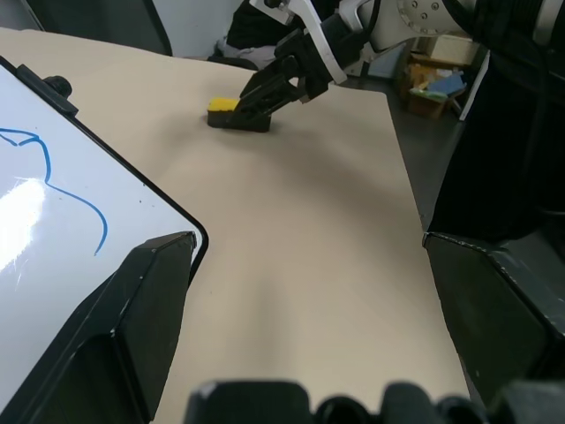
I want to know how far the spot at pixel (252, 146) is from the camera.
Answer:
14.1 inches
Give me the depth of the spot at pixel (467, 368).
Answer:
3.1 inches
Report the depth value at the spot at pixel (220, 152).
Answer:
13.4 inches
In three-dimensional space, how far apart are the spot at pixel (220, 152) and the spot at pixel (215, 102)?
Answer:
3.2 inches
Looking at this photo, what's the depth of the spot at pixel (394, 149)?
Answer:
15.8 inches
